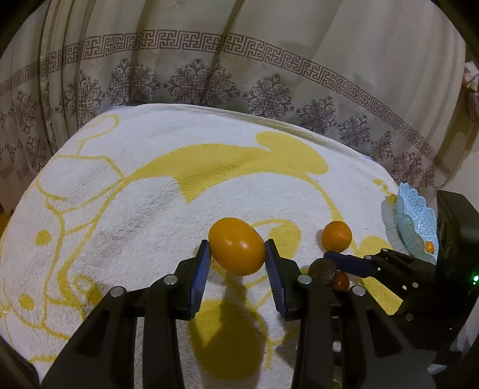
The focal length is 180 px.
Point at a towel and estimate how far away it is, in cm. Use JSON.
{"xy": [127, 200], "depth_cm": 16.6}
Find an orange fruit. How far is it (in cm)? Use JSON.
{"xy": [238, 249], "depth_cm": 11.1}
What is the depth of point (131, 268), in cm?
12.7
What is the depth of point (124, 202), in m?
0.163
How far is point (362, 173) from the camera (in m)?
0.353
